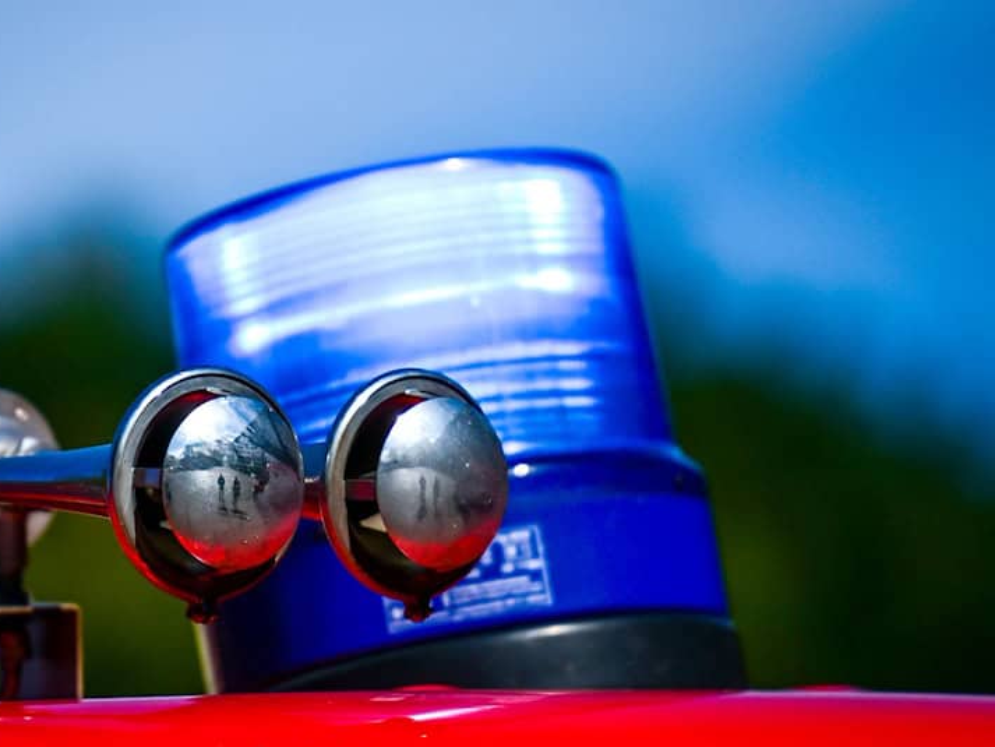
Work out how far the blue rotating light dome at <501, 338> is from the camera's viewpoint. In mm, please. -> Its depth is about 1295 mm.
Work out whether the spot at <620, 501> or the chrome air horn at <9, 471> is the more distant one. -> The spot at <620, 501>, I'd say.
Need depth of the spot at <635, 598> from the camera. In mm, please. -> About 1271 mm.
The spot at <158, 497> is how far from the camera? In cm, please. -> Maybe 96.8 cm.
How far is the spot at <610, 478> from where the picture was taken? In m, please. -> Around 1.300 m.
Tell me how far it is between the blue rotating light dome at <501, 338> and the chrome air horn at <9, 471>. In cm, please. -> Best guess: 31.8 cm.
